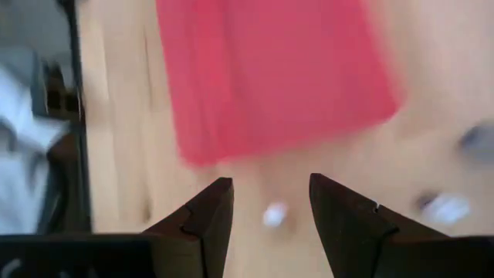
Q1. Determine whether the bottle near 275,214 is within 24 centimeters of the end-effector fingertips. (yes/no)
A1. Yes

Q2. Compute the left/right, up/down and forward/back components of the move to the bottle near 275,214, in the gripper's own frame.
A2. 1.7 centimeters to the right; 10.4 centimeters down; 11.5 centimeters forward

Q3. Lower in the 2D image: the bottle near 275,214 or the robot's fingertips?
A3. The bottle near 275,214

